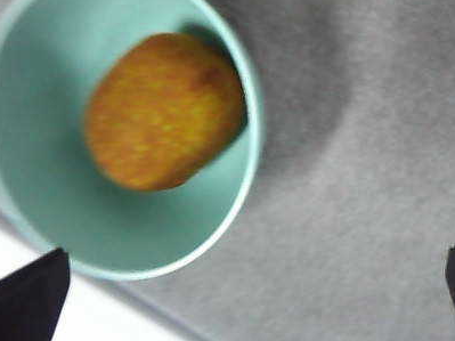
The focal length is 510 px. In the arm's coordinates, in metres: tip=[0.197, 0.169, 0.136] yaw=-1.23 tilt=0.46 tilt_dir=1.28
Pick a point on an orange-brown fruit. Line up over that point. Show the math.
Orange-brown fruit: pixel (164, 112)
Spot straight below the gripper: (350, 185)
Error right in the image ≈ -0.062 m
Error up in the image ≈ 0.032 m
Image right, in the arm's axes = (cos(yaw), sin(yaw)) = (cos(-1.23), sin(-1.23)) = (0.334, -0.942)
Image up, in the arm's axes = (-sin(yaw), cos(yaw)) = (0.942, 0.334)
Move = error right * image right + error up * image up = -0.062 * (0.334, -0.942) + 0.032 * (0.942, 0.334) = (0.009, 0.069) m
Goal = tip + move = (0.197, 0.169) + (0.009, 0.069) = (0.206, 0.238) m
Distance to move = sqrt(0.009^2 + 0.069^2) = 0.070 m
Already lined up (within 0.02 m)? 0.070 >= 0.02, so no
